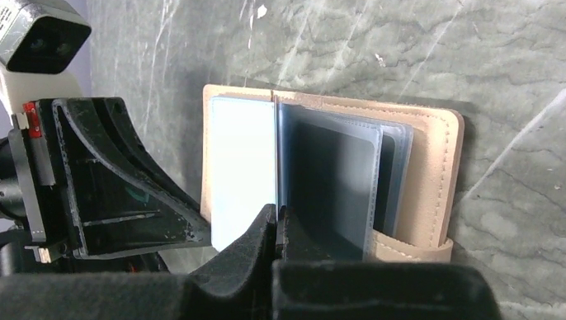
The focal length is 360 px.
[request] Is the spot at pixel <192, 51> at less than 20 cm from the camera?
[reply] no
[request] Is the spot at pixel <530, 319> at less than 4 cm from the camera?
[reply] no
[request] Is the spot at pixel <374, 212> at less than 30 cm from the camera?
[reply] yes
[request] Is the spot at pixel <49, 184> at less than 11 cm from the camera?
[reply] no
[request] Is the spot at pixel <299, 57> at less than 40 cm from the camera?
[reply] yes
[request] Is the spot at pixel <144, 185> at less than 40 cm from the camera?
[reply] yes
